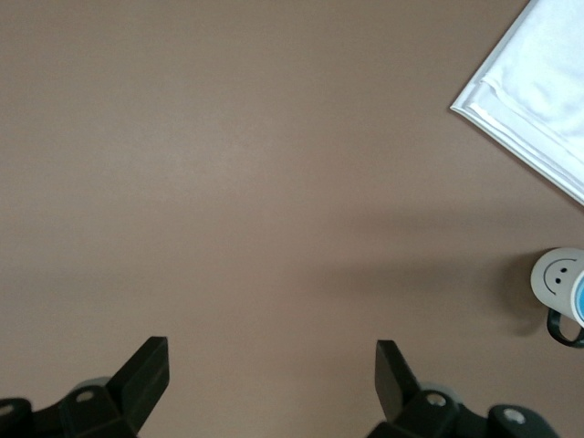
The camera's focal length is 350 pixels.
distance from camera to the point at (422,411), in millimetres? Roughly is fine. Approximately 100 millimeters.
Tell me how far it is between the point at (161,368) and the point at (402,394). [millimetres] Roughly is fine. Approximately 95 millimeters.
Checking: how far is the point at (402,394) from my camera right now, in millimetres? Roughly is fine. I'd estimate 113 millimeters.
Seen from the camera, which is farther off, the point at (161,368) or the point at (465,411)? That would be the point at (161,368).
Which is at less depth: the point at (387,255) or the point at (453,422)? The point at (453,422) is in front.
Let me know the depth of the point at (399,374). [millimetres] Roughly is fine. 121 millimeters, roughly.
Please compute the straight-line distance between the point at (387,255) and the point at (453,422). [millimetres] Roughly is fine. That's roughly 417 millimeters.
